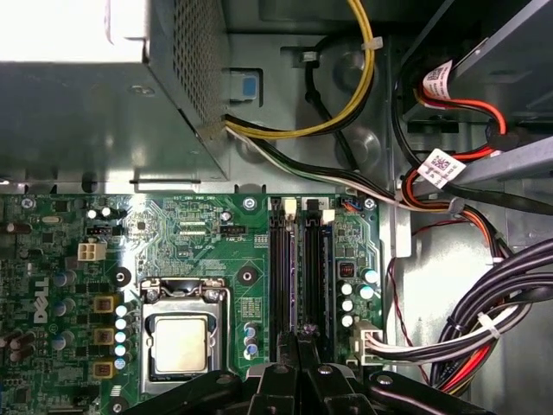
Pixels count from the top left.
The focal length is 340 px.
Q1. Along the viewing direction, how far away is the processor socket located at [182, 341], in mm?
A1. It's roughly 196 mm from the lens.

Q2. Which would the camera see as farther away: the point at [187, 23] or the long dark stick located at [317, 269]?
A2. Looks like the long dark stick located at [317, 269].

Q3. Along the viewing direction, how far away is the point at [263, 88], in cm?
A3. I'd estimate 22.5 cm.

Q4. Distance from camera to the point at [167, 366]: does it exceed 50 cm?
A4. no

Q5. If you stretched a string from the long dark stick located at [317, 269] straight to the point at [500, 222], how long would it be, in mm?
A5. That's roughly 106 mm.

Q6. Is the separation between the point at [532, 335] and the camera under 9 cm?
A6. no

